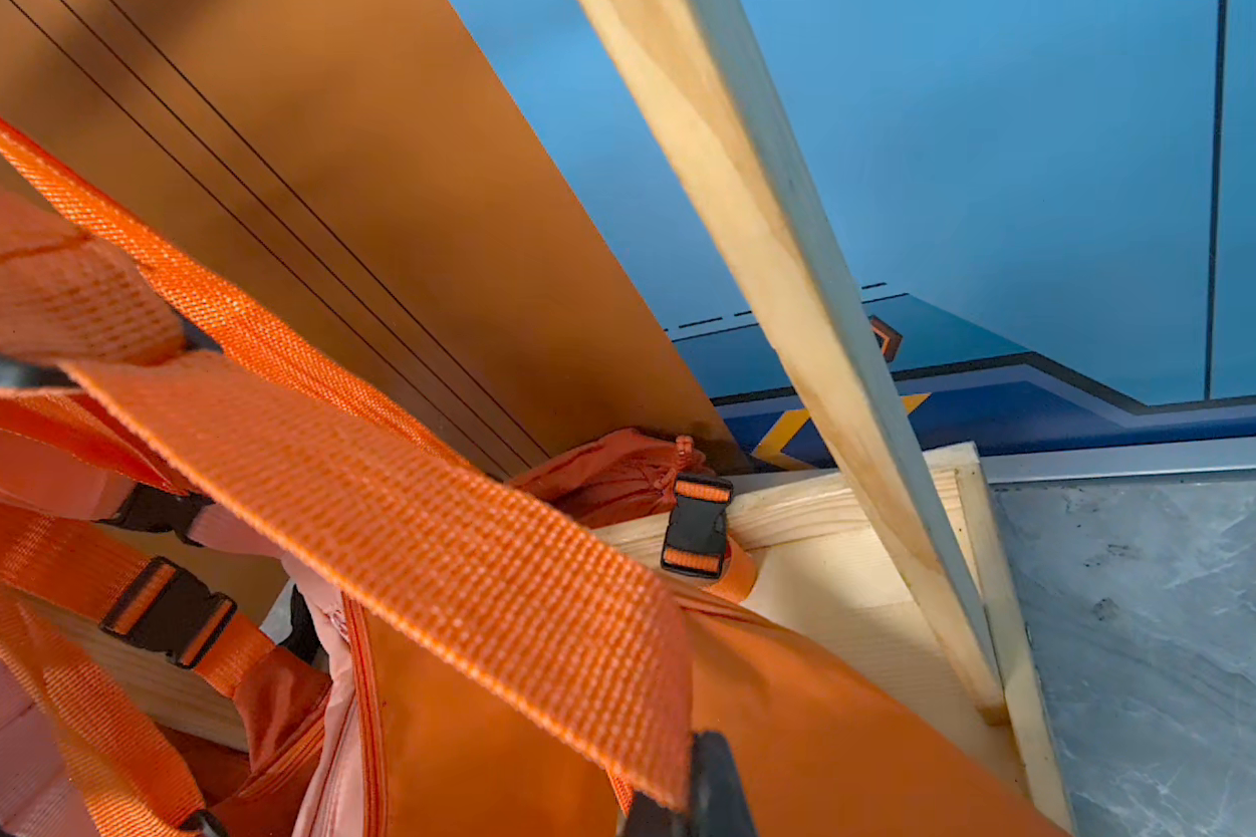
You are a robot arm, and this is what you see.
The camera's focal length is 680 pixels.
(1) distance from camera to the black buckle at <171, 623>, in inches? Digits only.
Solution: 15.6
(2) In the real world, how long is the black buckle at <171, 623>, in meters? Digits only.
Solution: 0.059
